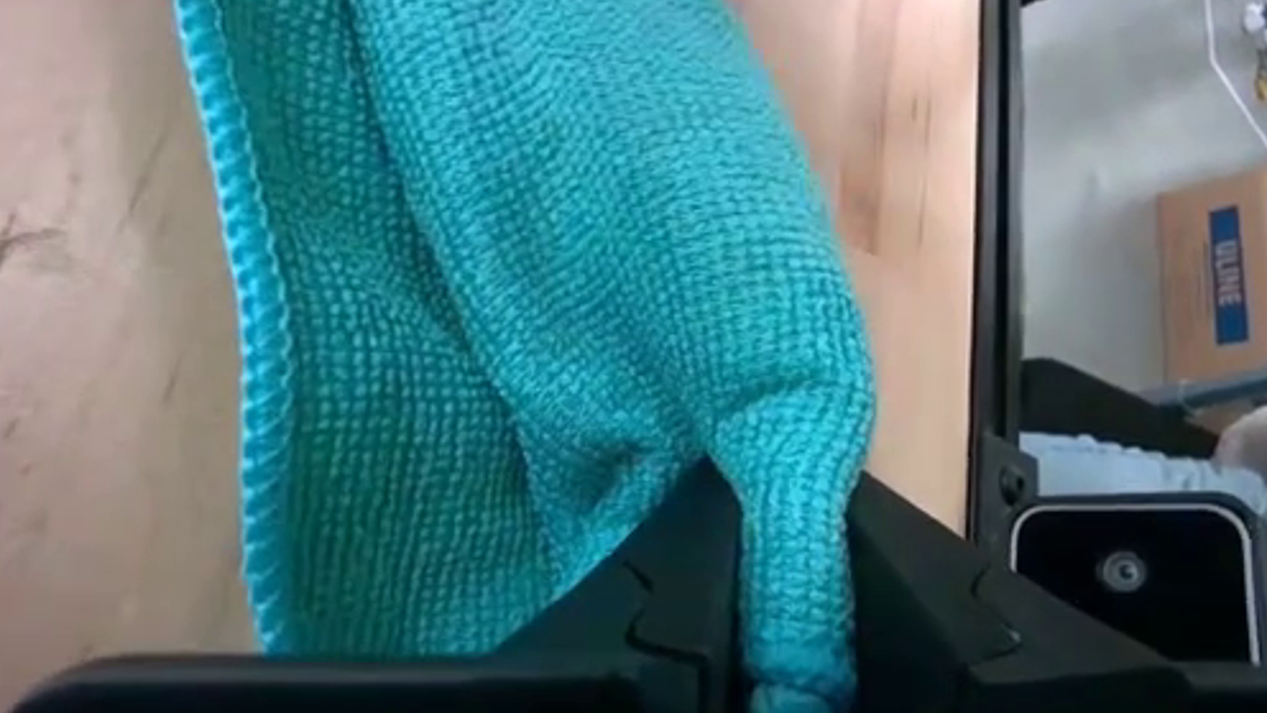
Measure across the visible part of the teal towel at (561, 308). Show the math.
Real span ~ 6.7 cm
Endpoints: (244, 348), (845, 274)
Span in pixels = sqrt((845 - 244)**2 + (348 - 274)**2) = 606 px
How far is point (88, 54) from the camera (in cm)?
7.8
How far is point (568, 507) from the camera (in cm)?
10.5
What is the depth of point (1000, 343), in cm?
18.4
